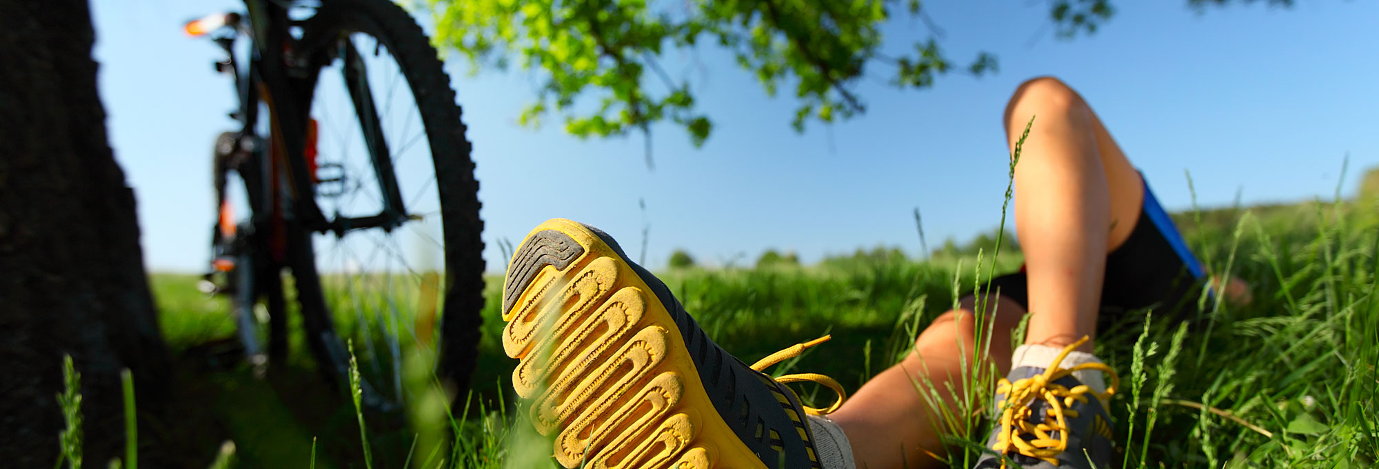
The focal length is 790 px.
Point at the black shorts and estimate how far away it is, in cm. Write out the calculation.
Location: (1136, 270)
Opposite edges: (990, 290), (1200, 262)
Apparent span = √((1200 - 990)² + (290 - 262)²) = 212 px
Actual span ≈ 31.6 cm
Depth = focal length × actual span / apparent span = 790 × 31.6 / 212 = 117.8 cm
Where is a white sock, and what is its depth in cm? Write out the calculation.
Location: (1069, 361)
Opposite edges: (1015, 349), (1104, 381)
Apparent span = √((1104 - 1015)² + (381 - 349)²) = 95 px
Actual span ≈ 10.7 cm
Depth = focal length × actual span / apparent span = 790 × 10.7 / 95 = 89.0 cm
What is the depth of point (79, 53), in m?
1.09
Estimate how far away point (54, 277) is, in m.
0.98
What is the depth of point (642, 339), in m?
0.67
